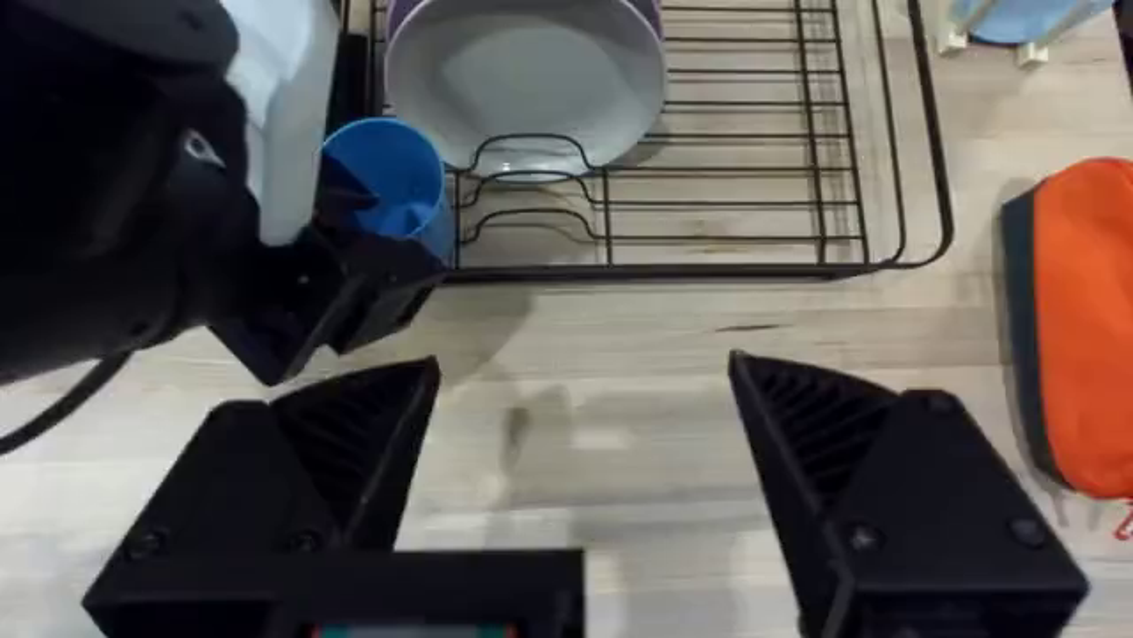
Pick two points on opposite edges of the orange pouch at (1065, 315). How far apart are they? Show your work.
Physical span ≈ 22.0 cm
Opposite edges: (1065, 169), (1065, 488)
Span in the image = 488 − 169 = 319 px
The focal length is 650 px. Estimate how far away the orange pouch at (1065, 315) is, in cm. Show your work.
Depth = focal length × physical span / span in the image = 650 × 22.0 / 319 = 44.8 cm
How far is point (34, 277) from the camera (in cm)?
14.1
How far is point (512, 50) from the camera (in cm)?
39.8
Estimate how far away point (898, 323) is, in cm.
48.1
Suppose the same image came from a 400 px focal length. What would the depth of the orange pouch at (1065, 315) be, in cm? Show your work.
Depth = focal length × physical span / span in the image = 400 × 22.0 / 319 = 27.6 cm
